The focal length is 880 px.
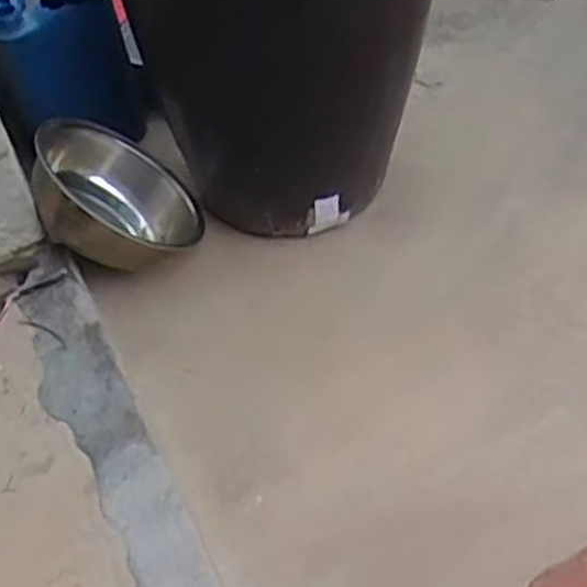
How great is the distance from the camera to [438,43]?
2025mm

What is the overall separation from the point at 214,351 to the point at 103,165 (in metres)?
0.458

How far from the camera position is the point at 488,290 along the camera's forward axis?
5.426 feet

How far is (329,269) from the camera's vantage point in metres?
1.668

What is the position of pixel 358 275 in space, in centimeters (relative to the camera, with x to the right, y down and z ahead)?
(12.2, -3.4, 167.3)

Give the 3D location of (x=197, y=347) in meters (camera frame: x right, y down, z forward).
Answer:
(-0.171, 0.097, 1.554)

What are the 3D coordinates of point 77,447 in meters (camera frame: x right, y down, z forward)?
(-0.347, 0.249, 1.395)

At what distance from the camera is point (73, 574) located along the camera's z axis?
4.096 ft

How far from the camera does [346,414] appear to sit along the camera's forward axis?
1.526 meters

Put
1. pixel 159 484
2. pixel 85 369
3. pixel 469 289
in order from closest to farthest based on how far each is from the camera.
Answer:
pixel 159 484
pixel 85 369
pixel 469 289

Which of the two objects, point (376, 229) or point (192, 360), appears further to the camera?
point (376, 229)

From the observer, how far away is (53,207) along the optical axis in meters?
1.534

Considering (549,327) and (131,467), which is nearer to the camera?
(131,467)

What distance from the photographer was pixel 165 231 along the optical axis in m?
1.779

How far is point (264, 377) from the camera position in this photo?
1.553 metres

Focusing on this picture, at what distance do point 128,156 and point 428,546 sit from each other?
91.9 cm

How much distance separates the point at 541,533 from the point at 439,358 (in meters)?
0.339

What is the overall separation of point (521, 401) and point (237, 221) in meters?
0.629

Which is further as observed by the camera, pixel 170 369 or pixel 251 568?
pixel 170 369

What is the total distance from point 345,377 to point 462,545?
0.348m

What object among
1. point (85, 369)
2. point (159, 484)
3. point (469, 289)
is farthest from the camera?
point (469, 289)

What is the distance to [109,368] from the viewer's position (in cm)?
149.0

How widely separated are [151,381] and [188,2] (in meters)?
0.623
